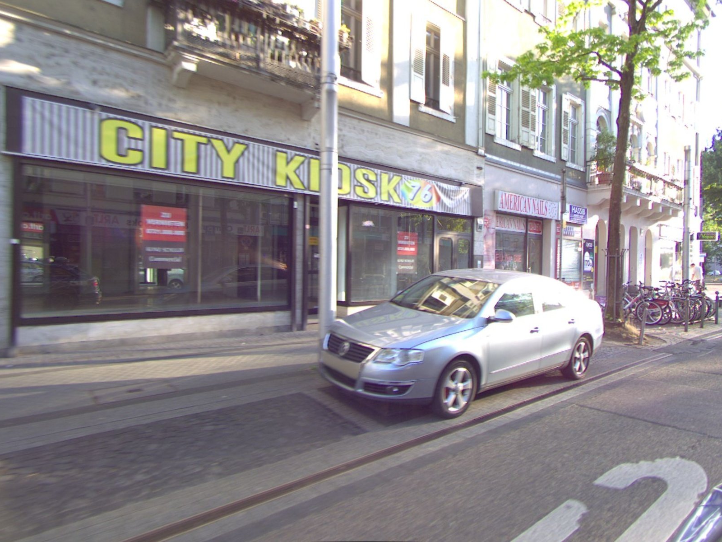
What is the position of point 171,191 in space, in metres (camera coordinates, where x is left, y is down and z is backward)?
(3.14, -1.27, -7.46)

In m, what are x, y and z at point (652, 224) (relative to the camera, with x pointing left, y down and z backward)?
(-14.56, -2.22, -22.12)

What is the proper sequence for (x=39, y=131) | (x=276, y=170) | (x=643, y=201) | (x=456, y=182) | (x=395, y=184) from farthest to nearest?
(x=643, y=201) > (x=456, y=182) > (x=395, y=184) > (x=276, y=170) > (x=39, y=131)

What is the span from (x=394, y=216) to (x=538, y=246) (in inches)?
263

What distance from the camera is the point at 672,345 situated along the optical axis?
8.82 m

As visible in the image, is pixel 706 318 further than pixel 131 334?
Yes

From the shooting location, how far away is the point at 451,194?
1172 cm

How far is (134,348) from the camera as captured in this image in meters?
6.85

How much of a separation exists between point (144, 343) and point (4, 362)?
5.73ft

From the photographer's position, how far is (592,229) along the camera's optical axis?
58.5 feet

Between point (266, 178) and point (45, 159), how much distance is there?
11.0 feet

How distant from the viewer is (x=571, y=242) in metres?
16.8

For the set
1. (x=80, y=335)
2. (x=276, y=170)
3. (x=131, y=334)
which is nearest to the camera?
(x=80, y=335)

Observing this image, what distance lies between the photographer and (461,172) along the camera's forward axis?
12.2m

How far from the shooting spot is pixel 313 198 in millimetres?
9881

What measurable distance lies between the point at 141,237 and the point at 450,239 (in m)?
8.73

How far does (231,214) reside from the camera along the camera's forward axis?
551 inches

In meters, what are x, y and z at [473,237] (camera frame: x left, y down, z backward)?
(-3.18, -0.91, -12.66)

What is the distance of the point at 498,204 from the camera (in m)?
13.5

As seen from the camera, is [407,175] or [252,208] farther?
[252,208]

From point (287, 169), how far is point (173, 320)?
3.36 meters

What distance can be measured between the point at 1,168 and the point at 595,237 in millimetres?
18616

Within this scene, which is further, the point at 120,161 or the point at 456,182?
the point at 456,182
